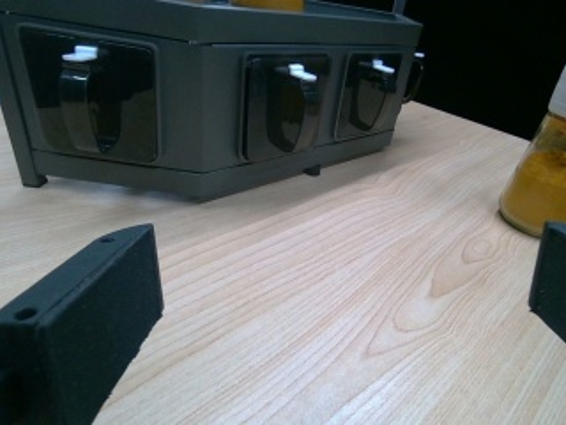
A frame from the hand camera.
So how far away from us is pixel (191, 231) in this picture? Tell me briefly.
It's 277 mm away.
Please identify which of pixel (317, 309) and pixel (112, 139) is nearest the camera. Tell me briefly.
It looks like pixel (317, 309) is nearer.
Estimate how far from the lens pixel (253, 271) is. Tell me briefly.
246 mm, roughly.
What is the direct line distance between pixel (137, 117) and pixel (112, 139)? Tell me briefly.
approx 24 mm
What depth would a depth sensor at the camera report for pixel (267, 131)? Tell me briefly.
It's 302 mm away.
